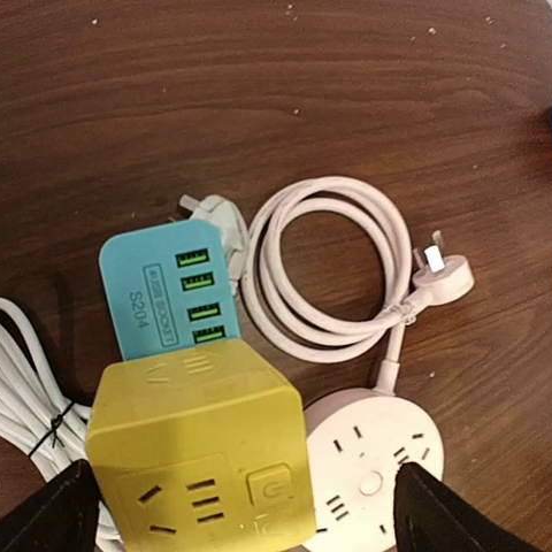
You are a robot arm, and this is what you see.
In standard image coordinates, where y grows downward, which of the teal USB power strip or the cube at [250, 523] has the larger y value?
the cube

If an object sitting exactly at the photo's centre swapped places with the teal USB power strip, which way would the teal USB power strip move, right or left?
right

To focus on the teal USB power strip instead of the cube at [250, 523], should a photographer set the lens farther or nearer?
farther

Someone says the cube at [250, 523] is nearer to the camera than the teal USB power strip. Are they right?
yes

If this photo were rotated 90 degrees counterclockwise, would the teal USB power strip end up nearer the top or bottom?
bottom

